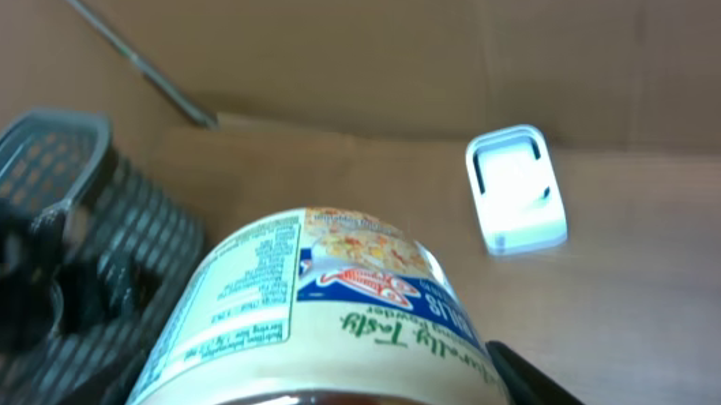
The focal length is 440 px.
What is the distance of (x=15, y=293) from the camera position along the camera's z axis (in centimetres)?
34.7

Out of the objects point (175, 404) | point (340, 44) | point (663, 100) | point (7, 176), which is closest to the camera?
point (175, 404)

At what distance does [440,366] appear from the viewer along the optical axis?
0.213 ft

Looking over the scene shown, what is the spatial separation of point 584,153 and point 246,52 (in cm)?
49.3

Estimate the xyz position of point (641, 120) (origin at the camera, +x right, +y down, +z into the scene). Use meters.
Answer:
(0.305, -0.089, 0.497)

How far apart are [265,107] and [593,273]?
0.570m

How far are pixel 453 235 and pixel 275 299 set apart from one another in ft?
1.750

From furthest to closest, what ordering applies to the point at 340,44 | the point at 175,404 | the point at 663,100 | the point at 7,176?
the point at 7,176 > the point at 340,44 > the point at 663,100 > the point at 175,404

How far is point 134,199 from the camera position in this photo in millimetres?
576

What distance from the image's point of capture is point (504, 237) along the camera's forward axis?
0.502 meters

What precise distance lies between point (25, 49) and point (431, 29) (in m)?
0.733

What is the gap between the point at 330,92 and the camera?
2.191 feet

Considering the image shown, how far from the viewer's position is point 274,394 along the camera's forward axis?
0.187 ft

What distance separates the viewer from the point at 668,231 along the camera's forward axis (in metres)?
0.493

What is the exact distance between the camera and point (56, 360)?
50.2 cm

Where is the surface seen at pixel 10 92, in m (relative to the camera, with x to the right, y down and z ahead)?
(-0.623, -0.196, 0.739)

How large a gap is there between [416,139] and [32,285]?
0.523 meters

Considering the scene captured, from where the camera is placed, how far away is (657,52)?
0.418 metres

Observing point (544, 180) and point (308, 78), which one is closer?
point (544, 180)

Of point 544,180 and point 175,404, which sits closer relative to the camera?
point 175,404

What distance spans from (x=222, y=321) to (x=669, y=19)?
458mm

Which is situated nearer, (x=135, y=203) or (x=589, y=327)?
(x=589, y=327)

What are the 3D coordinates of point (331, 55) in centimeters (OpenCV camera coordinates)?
(-3.9, -19.7, 58.8)
